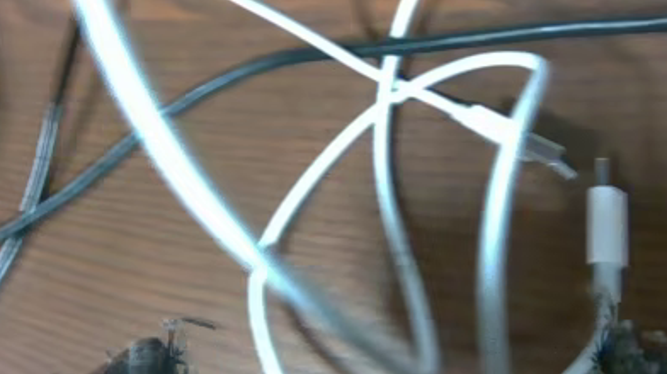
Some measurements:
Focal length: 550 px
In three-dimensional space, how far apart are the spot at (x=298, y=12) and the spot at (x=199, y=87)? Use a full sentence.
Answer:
A string stretched from the spot at (x=298, y=12) to the spot at (x=199, y=87) would measure 4.1 centimetres.
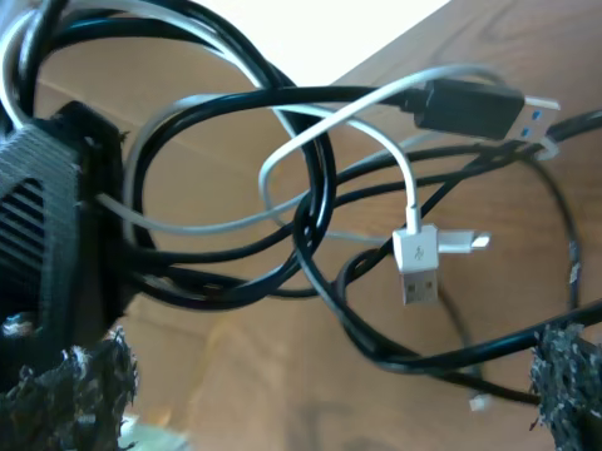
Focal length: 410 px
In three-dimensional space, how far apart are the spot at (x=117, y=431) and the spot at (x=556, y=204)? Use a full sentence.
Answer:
A string stretched from the spot at (x=117, y=431) to the spot at (x=556, y=204) would measure 30.2 centimetres.
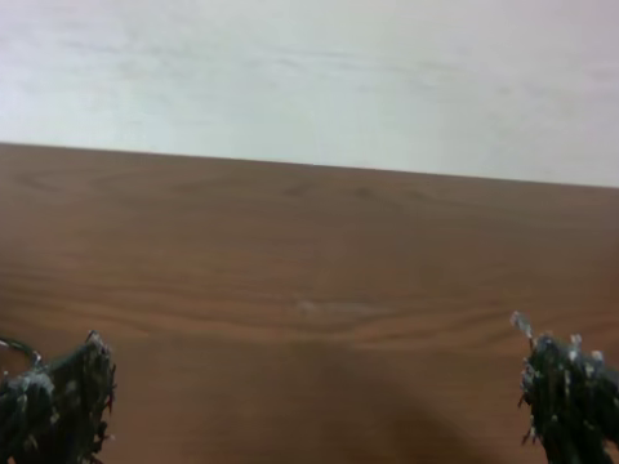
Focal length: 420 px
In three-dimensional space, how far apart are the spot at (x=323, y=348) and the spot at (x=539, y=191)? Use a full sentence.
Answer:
A string stretched from the spot at (x=323, y=348) to the spot at (x=539, y=191) would measure 45.5 centimetres.
